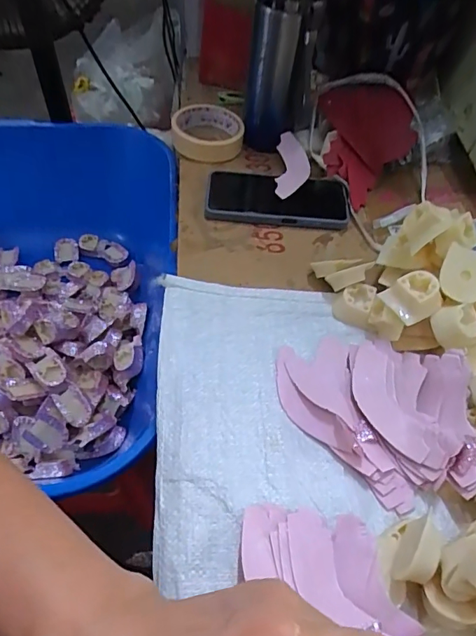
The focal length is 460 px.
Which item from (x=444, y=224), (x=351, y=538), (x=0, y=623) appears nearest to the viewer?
(x=0, y=623)

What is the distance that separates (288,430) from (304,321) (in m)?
0.117

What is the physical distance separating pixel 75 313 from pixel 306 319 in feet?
1.136

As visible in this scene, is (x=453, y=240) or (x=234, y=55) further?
(x=234, y=55)

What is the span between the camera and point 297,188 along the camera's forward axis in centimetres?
55.6

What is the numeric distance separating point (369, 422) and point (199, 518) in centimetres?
15.3

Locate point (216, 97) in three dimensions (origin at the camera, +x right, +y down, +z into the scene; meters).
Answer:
(-0.031, -0.319, 0.700)

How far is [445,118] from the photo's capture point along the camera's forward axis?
594 mm

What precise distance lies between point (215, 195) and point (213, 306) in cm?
17.9

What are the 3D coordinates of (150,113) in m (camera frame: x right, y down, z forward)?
(-0.258, -0.595, 1.412)

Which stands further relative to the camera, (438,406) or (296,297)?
(296,297)

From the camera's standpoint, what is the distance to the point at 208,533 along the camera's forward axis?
1.036 ft

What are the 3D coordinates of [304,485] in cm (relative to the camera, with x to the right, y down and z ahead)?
(5.1, 12.9, 34.4)

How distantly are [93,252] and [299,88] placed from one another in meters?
0.434

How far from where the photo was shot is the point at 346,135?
562 mm

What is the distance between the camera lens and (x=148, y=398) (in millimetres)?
588

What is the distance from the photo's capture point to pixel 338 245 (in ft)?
1.708

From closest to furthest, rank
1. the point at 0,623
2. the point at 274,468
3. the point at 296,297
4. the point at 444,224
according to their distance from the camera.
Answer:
the point at 0,623, the point at 274,468, the point at 444,224, the point at 296,297

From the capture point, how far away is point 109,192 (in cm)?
83.6

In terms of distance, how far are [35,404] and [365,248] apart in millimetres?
433

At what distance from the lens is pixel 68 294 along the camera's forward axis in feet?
2.274

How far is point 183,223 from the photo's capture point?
1.687ft

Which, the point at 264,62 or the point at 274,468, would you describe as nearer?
the point at 274,468
